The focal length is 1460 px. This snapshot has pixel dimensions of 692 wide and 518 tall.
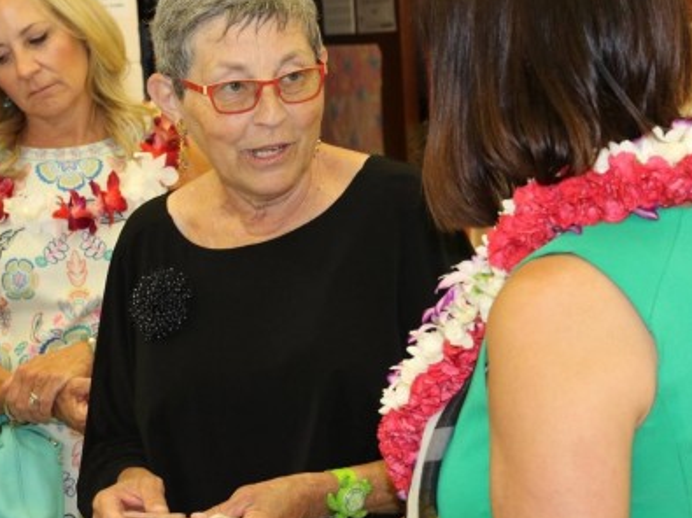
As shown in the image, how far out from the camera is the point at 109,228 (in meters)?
3.00

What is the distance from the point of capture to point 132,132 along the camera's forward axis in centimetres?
309

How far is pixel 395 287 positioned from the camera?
7.06ft

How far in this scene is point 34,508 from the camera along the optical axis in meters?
2.67

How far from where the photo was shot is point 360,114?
6287mm

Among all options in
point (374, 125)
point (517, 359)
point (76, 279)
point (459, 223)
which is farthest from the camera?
point (374, 125)

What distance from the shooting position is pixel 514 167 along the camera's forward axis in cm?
146

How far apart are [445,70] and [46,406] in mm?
1471

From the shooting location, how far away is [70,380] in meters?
2.71

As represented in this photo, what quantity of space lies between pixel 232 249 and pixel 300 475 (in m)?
0.38

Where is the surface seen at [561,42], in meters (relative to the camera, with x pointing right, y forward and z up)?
(0.21, 1.40, 0.21)

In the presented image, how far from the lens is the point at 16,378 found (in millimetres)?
2720

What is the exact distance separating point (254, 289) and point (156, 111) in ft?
3.46

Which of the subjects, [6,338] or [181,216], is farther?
[6,338]

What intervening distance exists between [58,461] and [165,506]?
2.32 feet

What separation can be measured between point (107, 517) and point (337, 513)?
1.11ft

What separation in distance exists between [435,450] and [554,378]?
1.03 ft

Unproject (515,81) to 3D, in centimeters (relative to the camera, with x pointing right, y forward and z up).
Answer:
(16, 142, 17)

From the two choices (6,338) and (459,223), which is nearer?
(459,223)

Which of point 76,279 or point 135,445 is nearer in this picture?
point 135,445

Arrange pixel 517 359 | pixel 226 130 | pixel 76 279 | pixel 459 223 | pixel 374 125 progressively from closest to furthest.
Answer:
pixel 517 359
pixel 459 223
pixel 226 130
pixel 76 279
pixel 374 125

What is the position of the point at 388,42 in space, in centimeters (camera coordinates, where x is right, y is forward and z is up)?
(17, 602, 89)

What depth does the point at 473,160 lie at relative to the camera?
4.87 ft
